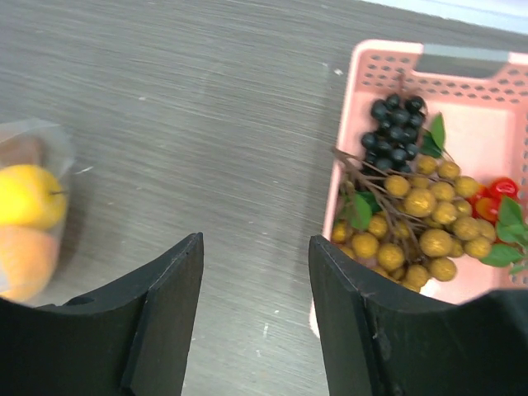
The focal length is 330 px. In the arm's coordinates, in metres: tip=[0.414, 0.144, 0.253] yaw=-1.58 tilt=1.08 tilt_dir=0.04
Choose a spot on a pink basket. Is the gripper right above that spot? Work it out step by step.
Pink basket: at (364, 74)
Going straight down, the gripper lands at: (277, 258)
Offset right in the picture ~ 0.102 m
Offset up in the picture ~ 0.200 m
Picture right, in the arm's axes = (cos(yaw), sin(yaw)) = (cos(-1.58), sin(-1.58)) = (-0.009, -1.000)
Picture up, in the arm's axes = (-sin(yaw), cos(yaw)) = (1.000, -0.009)
Move = offset right * picture right + offset up * picture up = 0.102 * (-0.009, -1.000) + 0.200 * (1.000, -0.009) = (0.199, -0.104) m
New position = tip + move = (0.414, 0.144) + (0.199, -0.104) = (0.613, 0.040) m
Distance to move = sqrt(0.199**2 + (-0.104)**2) = 0.225 m
Lined up (within 0.02 m)? 0.225 >= 0.02, so no
